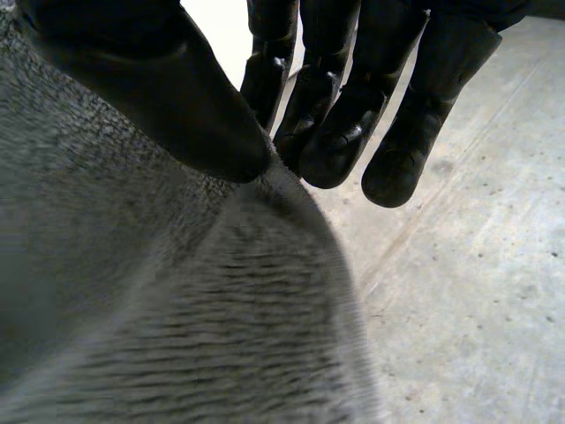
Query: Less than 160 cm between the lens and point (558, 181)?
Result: yep
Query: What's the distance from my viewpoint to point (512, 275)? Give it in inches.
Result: Approximately 22.5 in.
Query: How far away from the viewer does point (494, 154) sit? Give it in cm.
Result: Estimated at 75.8 cm.
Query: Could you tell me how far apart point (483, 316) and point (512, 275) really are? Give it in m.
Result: About 0.097 m, straight-line.
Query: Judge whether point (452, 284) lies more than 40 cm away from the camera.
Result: yep
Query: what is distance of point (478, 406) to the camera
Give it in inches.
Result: Depth: 17.9 in.
